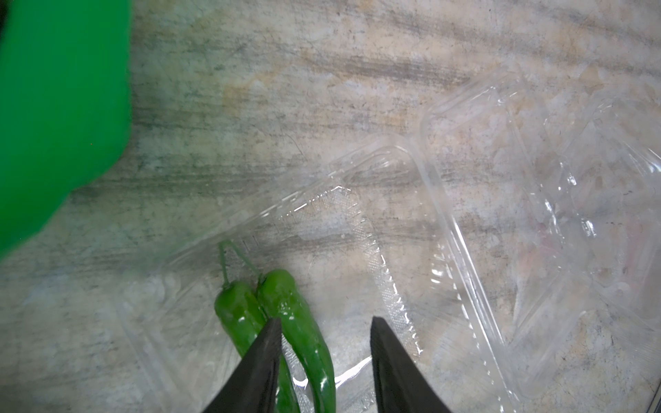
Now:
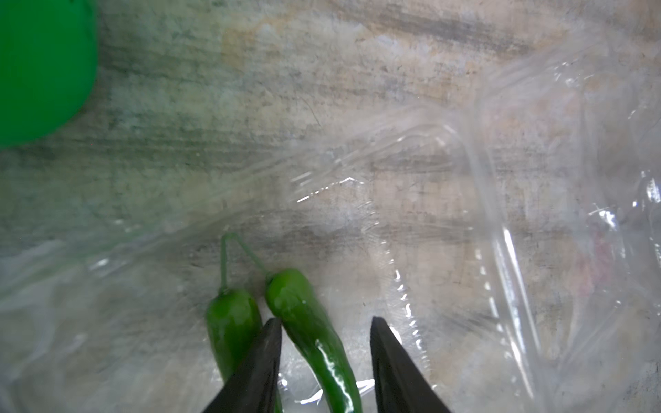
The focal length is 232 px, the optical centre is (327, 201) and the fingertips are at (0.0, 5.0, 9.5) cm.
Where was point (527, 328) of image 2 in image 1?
[487, 312]
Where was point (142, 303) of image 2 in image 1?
[168, 305]
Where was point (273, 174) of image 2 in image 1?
[267, 195]
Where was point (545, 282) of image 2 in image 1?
[501, 270]
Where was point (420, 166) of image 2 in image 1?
[386, 181]
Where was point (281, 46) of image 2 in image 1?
[268, 96]
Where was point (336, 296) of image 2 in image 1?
[324, 291]
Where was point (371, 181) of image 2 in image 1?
[347, 196]
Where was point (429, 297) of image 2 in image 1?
[402, 288]
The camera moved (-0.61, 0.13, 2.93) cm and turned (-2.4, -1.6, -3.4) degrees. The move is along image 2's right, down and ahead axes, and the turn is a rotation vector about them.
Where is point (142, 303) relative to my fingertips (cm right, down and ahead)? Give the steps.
In image 1: (168, 305)
Lens distortion: small
Corrected for the turn = (168, 305) rotated by (2.4, 1.6, 3.4) degrees = (175, 283)
Shift in x = 175 − 142 = 33 px
Pixels from centre = 175 − 327 = -152 px
Depth = (focal length × move right − pixels from centre × move ahead) ÷ shift = (232 × (-0.61) − (-152) × 2.93) ÷ 33 = (-141.52 − (-445.36)) ÷ 33 = 303.84 ÷ 33 = 9.2 cm
Right of the camera ≈ -7.4 cm
Down from the camera ≈ 3.8 cm
From the fingertips = (right, down, depth) − fingertips = (-7.4, 3.8, 9.2) − (0.0, 5.0, 9.5) = (-7.4, -1.2, -0.3) cm
Would the fingertips close on that exact spot? no
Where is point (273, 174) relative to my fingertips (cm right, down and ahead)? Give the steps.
In image 1: (267, 195)
Lens distortion: small
Corrected for the turn = (267, 195) rotated by (2.4, 1.6, 3.4) degrees = (274, 182)
Shift in y = 182 − 174 = 8 px, too small to triangulate
Depth by eye ≈ 11.2 cm
Right of the camera = (x − centre x) × depth ÷ focal length = (273 − 327) × 11.2 ÷ 232 = -2.6 cm
Down from the camera = (y − centre y) × depth ÷ focal length = (174 − 201) × 11.2 ÷ 232 = -1.3 cm
From the fingertips = (right, down, depth) − fingertips = (-2.6, -1.3, 11.2) − (0.0, 5.0, 9.5) = (-2.6, -6.3, 1.7) cm
Would the fingertips close on that exact spot? no
